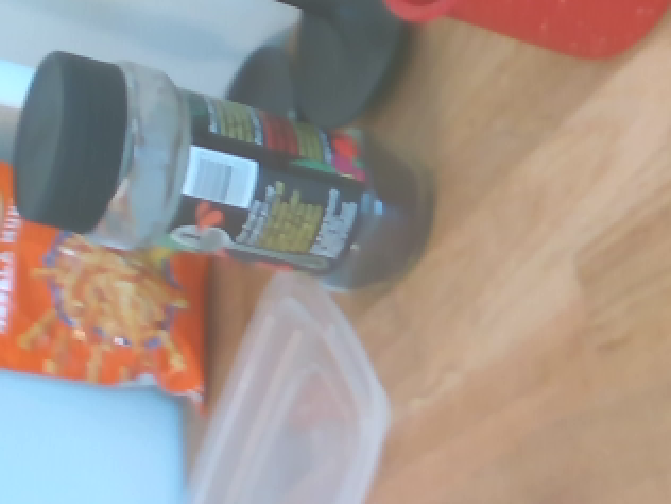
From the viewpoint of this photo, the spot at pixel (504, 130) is 48.1cm away.
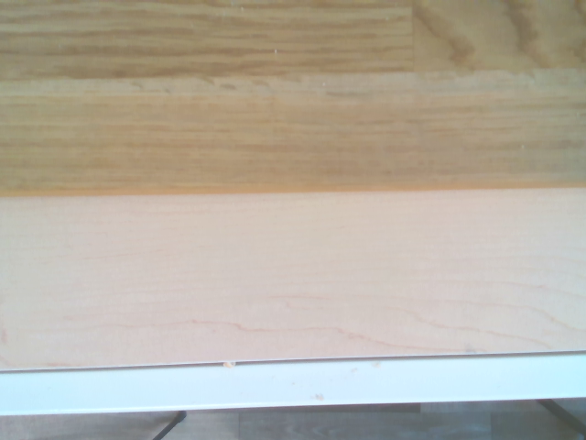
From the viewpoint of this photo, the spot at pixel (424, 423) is 66.7cm away.
